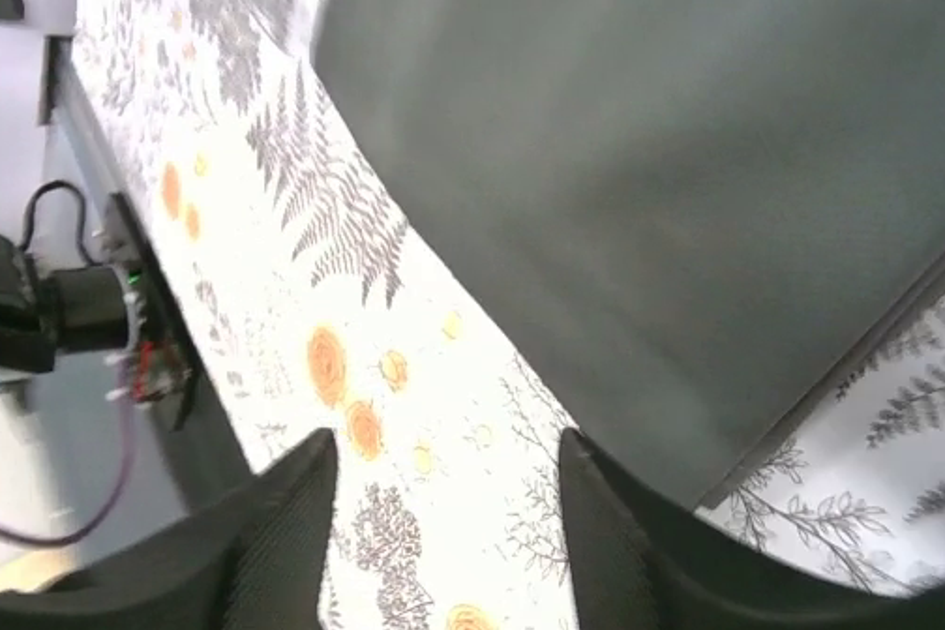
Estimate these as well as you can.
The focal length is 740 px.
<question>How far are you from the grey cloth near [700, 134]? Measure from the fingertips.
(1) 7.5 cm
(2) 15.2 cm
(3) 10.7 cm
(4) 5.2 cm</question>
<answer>(3) 10.7 cm</answer>
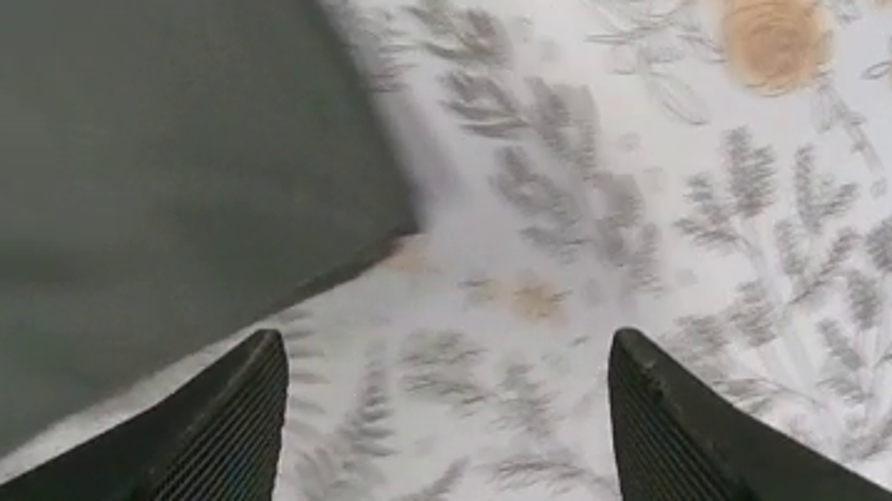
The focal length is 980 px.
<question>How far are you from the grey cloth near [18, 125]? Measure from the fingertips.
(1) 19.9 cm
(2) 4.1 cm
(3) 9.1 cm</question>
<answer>(1) 19.9 cm</answer>
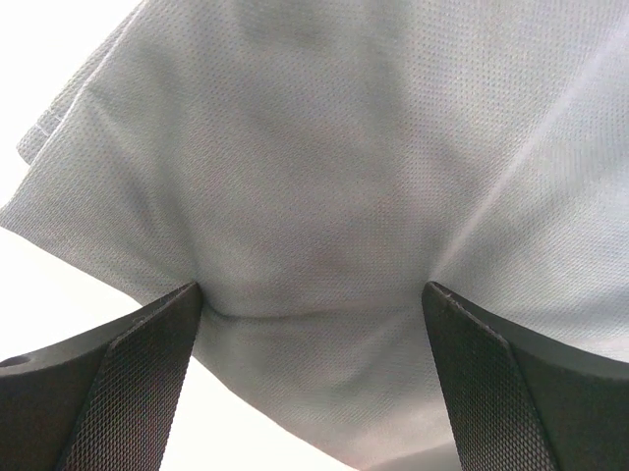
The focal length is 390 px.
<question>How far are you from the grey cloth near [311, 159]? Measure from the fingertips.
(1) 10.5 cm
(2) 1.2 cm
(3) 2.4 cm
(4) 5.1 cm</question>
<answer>(4) 5.1 cm</answer>
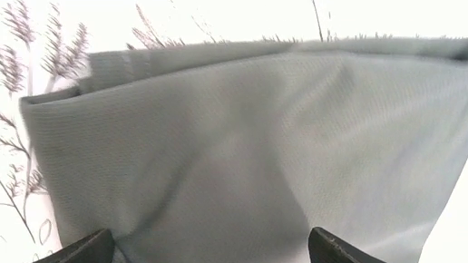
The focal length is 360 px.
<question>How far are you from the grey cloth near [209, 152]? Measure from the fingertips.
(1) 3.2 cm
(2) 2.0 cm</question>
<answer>(1) 3.2 cm</answer>
